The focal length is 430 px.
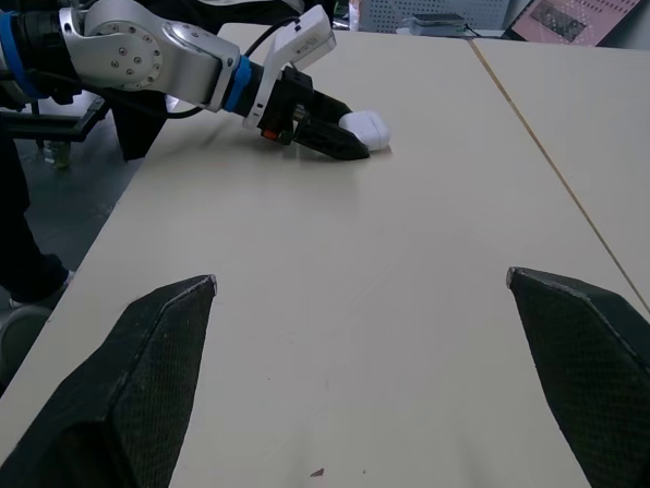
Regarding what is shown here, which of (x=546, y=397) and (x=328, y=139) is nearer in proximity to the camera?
(x=546, y=397)

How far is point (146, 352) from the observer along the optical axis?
67 mm

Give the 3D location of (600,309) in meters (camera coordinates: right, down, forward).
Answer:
(0.047, 0.011, 0.071)

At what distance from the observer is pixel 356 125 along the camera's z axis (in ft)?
1.35

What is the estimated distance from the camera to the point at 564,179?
15.58 inches

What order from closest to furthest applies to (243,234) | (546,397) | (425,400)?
(546,397) < (425,400) < (243,234)

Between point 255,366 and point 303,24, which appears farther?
point 303,24

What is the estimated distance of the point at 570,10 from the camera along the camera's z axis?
1046 mm

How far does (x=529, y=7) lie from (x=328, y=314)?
133.2 centimetres

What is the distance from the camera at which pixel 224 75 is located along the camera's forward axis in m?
0.36

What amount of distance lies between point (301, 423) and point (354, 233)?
15.5 centimetres

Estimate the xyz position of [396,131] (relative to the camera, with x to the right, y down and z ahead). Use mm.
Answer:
(76, -119, 449)

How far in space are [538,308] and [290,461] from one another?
0.16 m

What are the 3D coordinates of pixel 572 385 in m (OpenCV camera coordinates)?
(0.046, 0.026, 0.077)

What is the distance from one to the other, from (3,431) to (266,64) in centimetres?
30.9

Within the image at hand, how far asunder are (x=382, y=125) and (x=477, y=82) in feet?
0.70

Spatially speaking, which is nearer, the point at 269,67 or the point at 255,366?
the point at 255,366

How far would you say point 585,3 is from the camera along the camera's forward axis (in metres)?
1.01

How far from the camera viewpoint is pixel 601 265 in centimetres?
31.7

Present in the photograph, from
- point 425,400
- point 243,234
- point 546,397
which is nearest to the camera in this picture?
point 546,397

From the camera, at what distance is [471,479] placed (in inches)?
7.96

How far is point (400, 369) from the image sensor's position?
24.5cm

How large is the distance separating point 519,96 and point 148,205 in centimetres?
45.0
